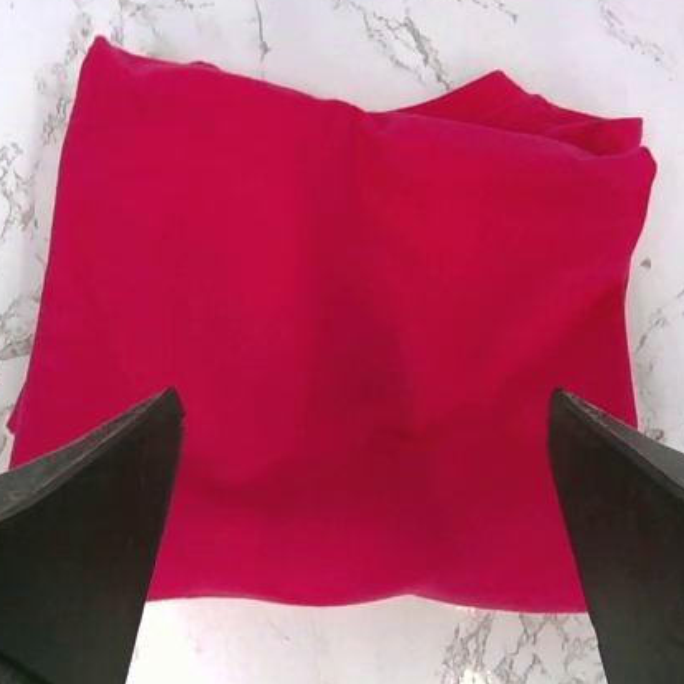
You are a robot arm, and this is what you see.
Query: How far forward, along the gripper's axis, is the red cloth @ (364, 293) from the tips of the jaws? Use a full sentence.
Result: Looking down the gripper's axis, the fingertips are behind the red cloth @ (364, 293) by 10.1 cm.
